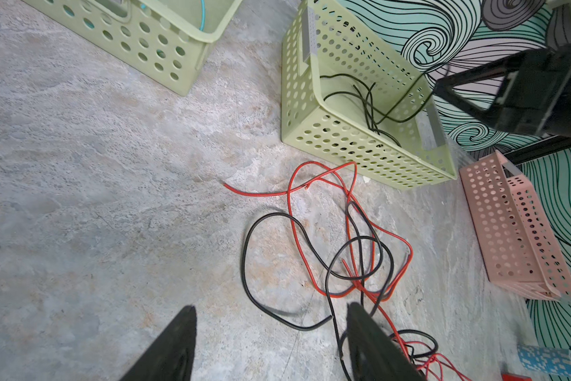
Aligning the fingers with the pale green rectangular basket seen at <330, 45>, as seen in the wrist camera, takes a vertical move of eleven centimetres up.
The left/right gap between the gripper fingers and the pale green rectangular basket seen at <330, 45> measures ten centimetres to the right.
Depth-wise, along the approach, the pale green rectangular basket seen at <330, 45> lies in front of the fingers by thirty-eight centimetres.
